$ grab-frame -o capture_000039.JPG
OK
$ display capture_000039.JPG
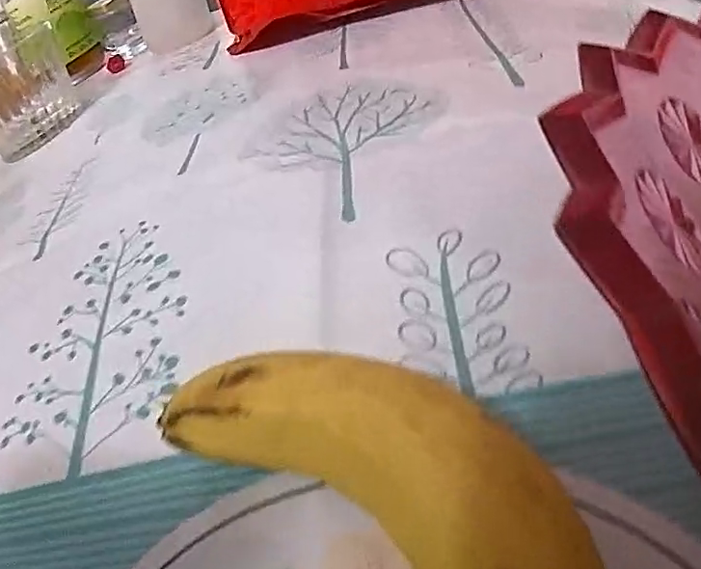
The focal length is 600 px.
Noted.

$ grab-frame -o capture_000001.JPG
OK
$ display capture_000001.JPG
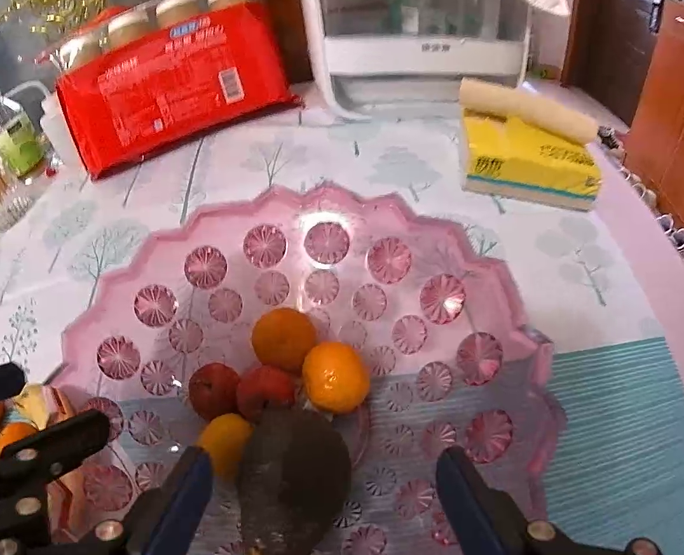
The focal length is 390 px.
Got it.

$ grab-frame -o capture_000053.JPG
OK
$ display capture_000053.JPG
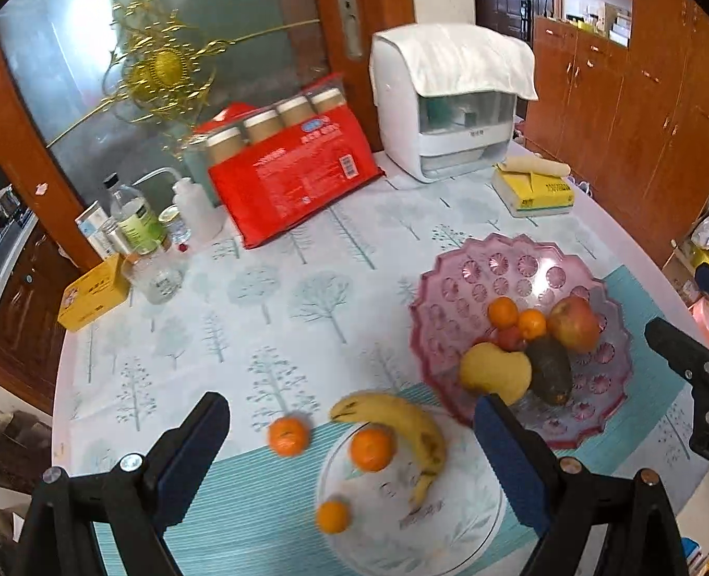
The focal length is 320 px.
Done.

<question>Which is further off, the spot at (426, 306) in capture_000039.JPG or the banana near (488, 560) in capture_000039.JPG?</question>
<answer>The spot at (426, 306) in capture_000039.JPG.</answer>
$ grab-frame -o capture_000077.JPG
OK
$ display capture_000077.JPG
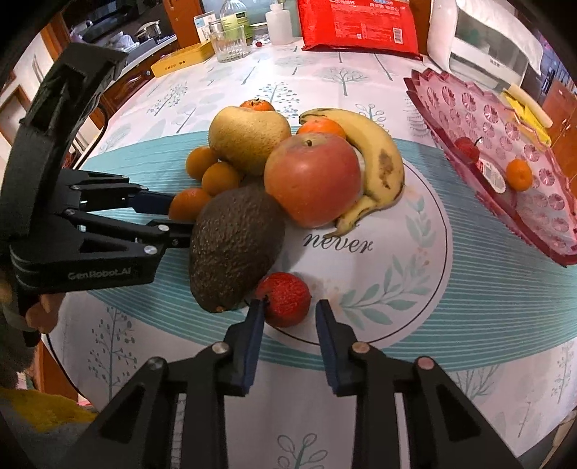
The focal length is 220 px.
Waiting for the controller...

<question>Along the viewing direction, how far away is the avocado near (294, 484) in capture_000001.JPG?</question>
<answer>14.9 cm.</answer>
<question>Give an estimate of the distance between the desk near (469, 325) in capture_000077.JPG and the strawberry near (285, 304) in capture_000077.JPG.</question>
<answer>15.0 cm.</answer>
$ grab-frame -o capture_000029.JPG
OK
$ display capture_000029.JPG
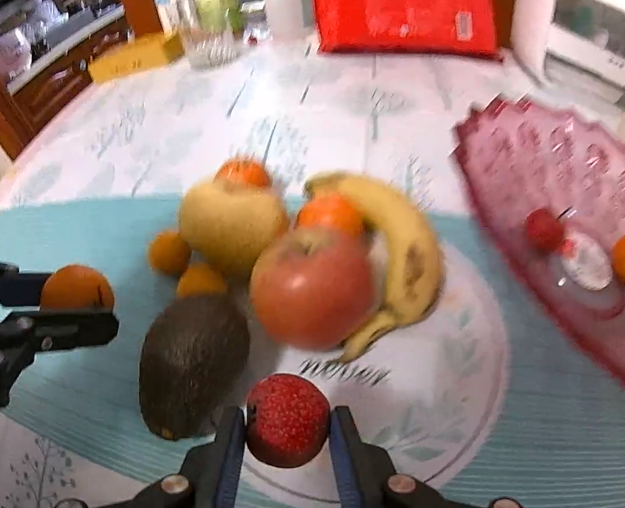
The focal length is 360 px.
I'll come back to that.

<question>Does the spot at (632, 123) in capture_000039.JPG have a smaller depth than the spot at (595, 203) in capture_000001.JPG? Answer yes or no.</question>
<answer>Yes.</answer>
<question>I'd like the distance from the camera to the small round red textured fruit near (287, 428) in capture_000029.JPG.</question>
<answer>10.2 cm.</answer>
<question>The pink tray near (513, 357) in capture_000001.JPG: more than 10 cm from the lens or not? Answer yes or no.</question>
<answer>Yes.</answer>
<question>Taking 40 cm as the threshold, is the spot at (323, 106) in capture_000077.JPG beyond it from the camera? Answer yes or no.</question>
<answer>No.</answer>
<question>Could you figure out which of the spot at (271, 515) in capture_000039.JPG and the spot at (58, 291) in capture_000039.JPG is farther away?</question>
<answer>The spot at (58, 291) in capture_000039.JPG.</answer>
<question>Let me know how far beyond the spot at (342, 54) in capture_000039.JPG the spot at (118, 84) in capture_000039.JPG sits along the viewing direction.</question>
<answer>9.6 cm.</answer>
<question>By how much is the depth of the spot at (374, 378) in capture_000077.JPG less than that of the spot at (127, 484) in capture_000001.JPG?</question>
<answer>10.6 cm.</answer>
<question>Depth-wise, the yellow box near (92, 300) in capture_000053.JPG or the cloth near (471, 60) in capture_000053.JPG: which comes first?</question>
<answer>The cloth.</answer>
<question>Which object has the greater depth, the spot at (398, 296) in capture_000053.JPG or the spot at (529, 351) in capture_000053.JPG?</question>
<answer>The spot at (398, 296) in capture_000053.JPG.</answer>
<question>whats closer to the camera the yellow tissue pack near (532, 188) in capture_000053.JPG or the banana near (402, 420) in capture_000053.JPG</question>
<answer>The banana.</answer>
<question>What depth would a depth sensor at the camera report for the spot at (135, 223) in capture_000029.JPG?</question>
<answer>28.9 cm.</answer>
